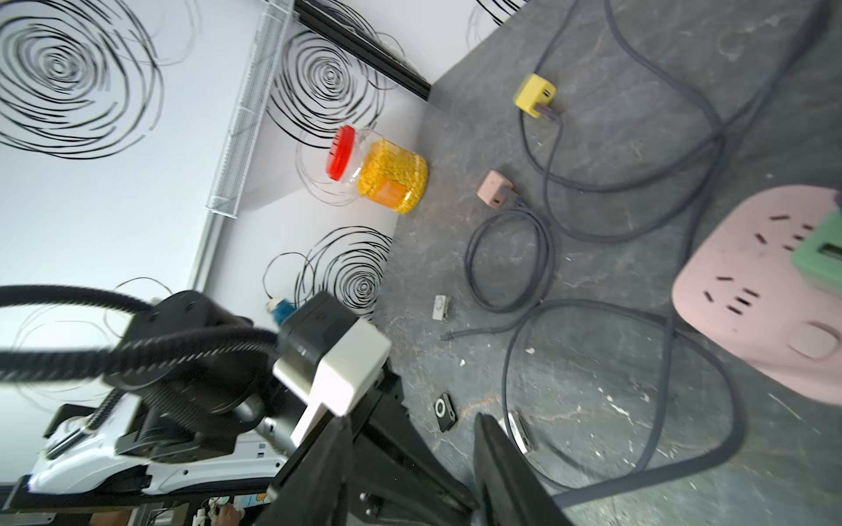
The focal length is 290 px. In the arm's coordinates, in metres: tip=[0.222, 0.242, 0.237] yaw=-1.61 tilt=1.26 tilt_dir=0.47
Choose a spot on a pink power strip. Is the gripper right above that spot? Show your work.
Pink power strip: pixel (743, 296)
Where the gripper would land: (695, 440)
Offset right in the picture ≈ 0.061 m
Offset up in the picture ≈ 0.071 m
Picture right, in the arm's axes = (cos(yaw), sin(yaw)) = (cos(-1.61), sin(-1.61)) = (-0.039, -0.999)
Picture up, in the arm's axes = (-sin(yaw), cos(yaw)) = (0.999, -0.039)
Move = offset right × picture right + offset up × picture up = 0.061 × (-0.039, -0.999) + 0.071 × (0.999, -0.039) = (0.069, -0.064) m
New position = tip + move = (0.222, 0.242) + (0.069, -0.064) = (0.291, 0.178) m
Distance to move = √(0.069² + (-0.064)²) = 0.094 m
Lined up (within 0.02 m)? 0.094 ≥ 0.02, so no
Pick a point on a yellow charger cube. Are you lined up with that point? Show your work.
Yellow charger cube: pixel (536, 92)
Where the gripper would land: (695, 440)
Offset right in the picture ≈ -0.020 m
Offset up in the picture ≈ 0.378 m
Picture right, in the arm's axes = (cos(yaw), sin(yaw)) = (cos(-1.61), sin(-1.61)) = (-0.039, -0.999)
Picture up, in the arm's axes = (-sin(yaw), cos(yaw)) = (0.999, -0.039)
Move = offset right × picture right + offset up × picture up = -0.020 × (-0.039, -0.999) + 0.378 × (0.999, -0.039) = (0.378, 0.005) m
New position = tip + move = (0.222, 0.242) + (0.378, 0.005) = (0.600, 0.247) m
Distance to move = √(0.378² + 0.005²) = 0.378 m
Lined up (within 0.02 m)? 0.378 ≥ 0.02, so no
